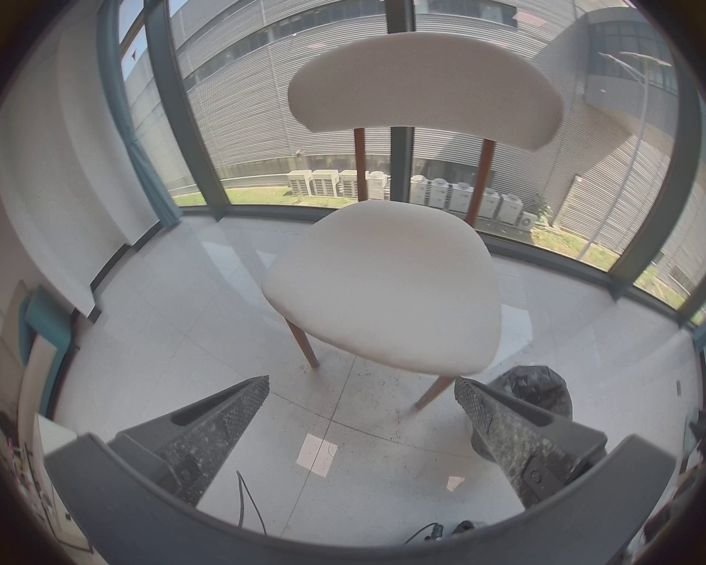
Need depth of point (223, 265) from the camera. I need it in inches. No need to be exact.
41 inches
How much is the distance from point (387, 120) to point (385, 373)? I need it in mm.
684 millimeters
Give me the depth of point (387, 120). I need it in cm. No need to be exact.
31 centimeters
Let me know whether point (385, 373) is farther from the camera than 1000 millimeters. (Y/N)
N
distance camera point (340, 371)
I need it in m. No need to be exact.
0.63 meters
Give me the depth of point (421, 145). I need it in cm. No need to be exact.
74 centimeters
